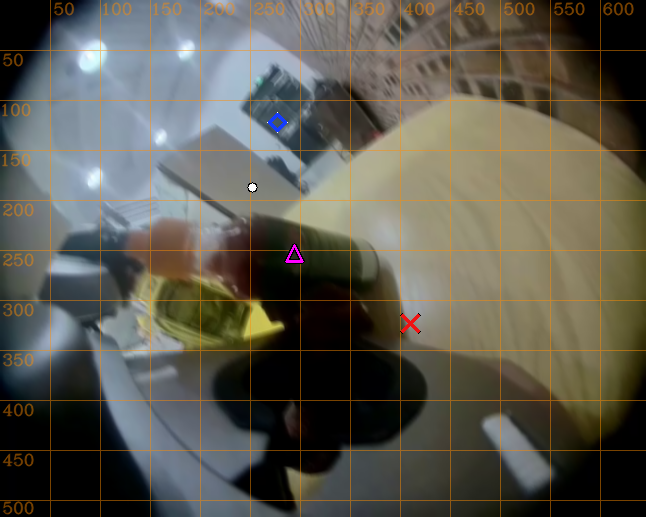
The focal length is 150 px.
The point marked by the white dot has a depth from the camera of 149.4cm.
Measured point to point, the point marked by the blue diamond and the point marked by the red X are 529.4cm apart.
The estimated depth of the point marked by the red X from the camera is 9.8cm.
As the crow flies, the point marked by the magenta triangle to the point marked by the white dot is 172.9cm.
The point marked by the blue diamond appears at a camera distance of 351.9cm.
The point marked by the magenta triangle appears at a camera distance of 9.9cm.
